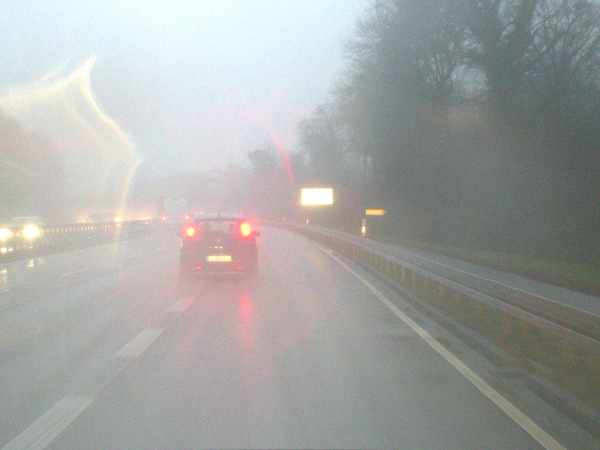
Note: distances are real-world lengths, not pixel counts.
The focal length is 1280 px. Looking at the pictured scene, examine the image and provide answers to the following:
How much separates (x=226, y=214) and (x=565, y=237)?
18.1 m

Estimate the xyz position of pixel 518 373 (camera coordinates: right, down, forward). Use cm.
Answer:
(208, 140, 1226)

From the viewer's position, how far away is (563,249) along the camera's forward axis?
131 feet

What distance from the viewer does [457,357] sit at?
538 inches

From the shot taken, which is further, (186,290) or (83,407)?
(186,290)

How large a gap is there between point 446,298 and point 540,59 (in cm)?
4370

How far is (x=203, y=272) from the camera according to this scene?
26.1 m

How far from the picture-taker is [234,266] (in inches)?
1028

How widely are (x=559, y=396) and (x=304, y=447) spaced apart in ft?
10.3

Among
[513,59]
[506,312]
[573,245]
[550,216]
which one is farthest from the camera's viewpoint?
[513,59]

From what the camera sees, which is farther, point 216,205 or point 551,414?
point 216,205

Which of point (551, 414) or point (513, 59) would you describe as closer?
point (551, 414)

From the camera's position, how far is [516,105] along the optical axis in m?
63.9

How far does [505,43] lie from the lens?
2522 inches

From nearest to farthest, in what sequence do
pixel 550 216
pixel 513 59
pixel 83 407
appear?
pixel 83 407 → pixel 550 216 → pixel 513 59

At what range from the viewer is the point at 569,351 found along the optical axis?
1334cm

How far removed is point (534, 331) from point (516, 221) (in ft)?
124

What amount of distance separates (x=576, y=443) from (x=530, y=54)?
57.1 m

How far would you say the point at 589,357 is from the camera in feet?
41.5

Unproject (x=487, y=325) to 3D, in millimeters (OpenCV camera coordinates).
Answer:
(2347, 1250, 16147)

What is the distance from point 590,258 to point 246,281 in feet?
46.1

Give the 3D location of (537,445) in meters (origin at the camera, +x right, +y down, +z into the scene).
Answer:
(1.59, 1.46, 8.60)

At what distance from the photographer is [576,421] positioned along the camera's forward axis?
9.44 meters
